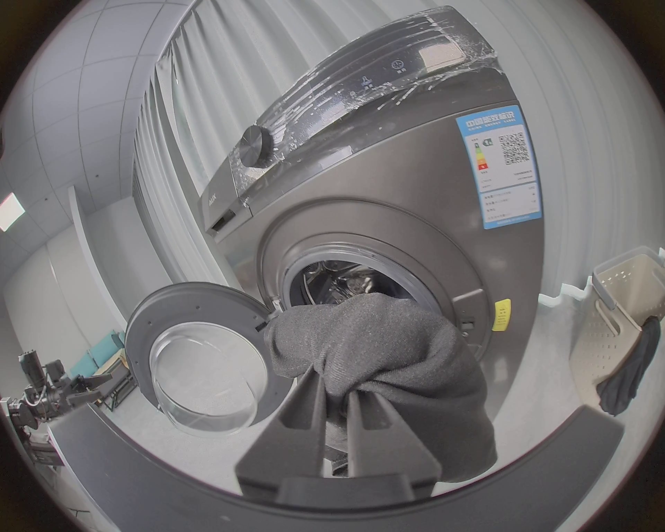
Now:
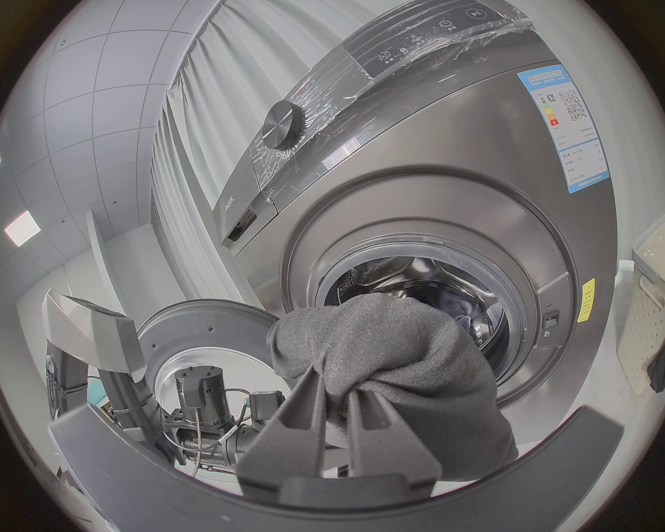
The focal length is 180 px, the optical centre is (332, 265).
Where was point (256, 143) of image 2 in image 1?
[235, 153]
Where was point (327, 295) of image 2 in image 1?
[292, 281]
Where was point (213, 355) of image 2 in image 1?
[199, 329]
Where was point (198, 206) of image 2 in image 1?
[182, 185]
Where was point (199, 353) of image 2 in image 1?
[187, 327]
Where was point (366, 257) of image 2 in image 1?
[319, 258]
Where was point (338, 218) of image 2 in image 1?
[298, 226]
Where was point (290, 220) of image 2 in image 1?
[262, 223]
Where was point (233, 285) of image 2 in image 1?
[214, 262]
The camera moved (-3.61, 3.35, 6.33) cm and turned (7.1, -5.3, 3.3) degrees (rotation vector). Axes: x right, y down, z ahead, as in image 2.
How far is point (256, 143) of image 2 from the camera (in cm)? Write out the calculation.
Match in image 1: (235, 153)
Lens distortion: too large to triangulate
Depth: about 22.0 cm
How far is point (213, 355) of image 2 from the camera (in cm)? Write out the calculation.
Match in image 1: (199, 329)
Lens distortion: too large to triangulate
Depth: about 27.6 cm
